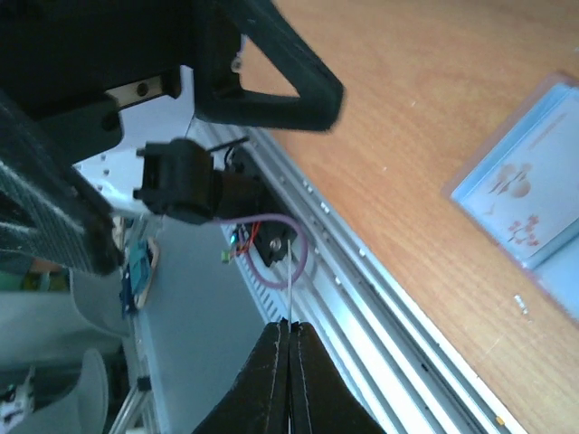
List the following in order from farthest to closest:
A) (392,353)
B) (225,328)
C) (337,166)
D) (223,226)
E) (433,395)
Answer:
(223,226) → (225,328) → (337,166) → (392,353) → (433,395)

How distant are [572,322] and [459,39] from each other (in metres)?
0.220

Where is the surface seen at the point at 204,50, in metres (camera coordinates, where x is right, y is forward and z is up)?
(-0.033, 0.140, 0.065)

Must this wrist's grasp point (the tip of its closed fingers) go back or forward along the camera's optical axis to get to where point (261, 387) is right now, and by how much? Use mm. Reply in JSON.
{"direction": "back", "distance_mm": 35}

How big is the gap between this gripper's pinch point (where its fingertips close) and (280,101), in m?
0.083

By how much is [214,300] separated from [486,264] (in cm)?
39.7

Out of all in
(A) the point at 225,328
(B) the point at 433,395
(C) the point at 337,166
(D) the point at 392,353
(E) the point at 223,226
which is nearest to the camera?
(B) the point at 433,395

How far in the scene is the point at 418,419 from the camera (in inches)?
10.64

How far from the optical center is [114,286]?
950 millimetres

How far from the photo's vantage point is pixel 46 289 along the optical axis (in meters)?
2.756

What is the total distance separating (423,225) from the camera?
288 millimetres

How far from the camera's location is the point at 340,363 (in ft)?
1.104

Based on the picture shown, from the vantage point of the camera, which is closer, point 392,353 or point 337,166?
point 392,353

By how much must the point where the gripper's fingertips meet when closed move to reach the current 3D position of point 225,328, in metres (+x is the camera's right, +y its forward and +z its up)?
(-0.088, 0.410, -0.129)

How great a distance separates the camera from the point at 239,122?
5.82 inches

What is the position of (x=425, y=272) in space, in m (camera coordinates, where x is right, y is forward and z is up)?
(0.110, 0.282, -0.046)

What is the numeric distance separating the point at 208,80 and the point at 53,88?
56mm

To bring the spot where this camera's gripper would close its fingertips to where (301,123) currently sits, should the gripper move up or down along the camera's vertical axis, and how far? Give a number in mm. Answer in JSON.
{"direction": "up", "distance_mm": 66}

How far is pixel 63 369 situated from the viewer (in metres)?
2.272

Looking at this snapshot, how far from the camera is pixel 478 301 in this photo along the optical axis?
0.248 meters

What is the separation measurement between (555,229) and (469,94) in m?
0.120

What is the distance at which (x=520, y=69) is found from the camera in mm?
244

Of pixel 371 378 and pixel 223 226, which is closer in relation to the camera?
pixel 371 378

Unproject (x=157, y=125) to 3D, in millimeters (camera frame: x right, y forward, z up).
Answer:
(-249, 685, 173)

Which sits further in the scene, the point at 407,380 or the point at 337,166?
the point at 337,166

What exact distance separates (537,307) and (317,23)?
38.0cm

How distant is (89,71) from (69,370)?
9.047 feet
